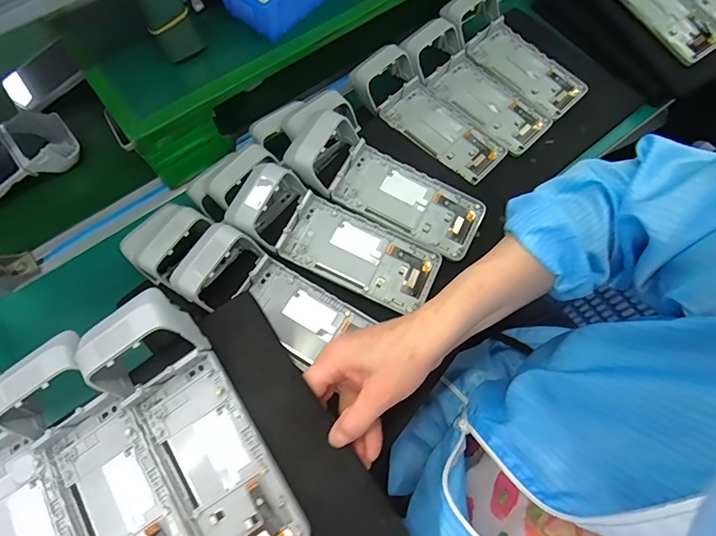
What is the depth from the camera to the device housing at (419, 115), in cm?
56.6
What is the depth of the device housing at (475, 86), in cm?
58.3
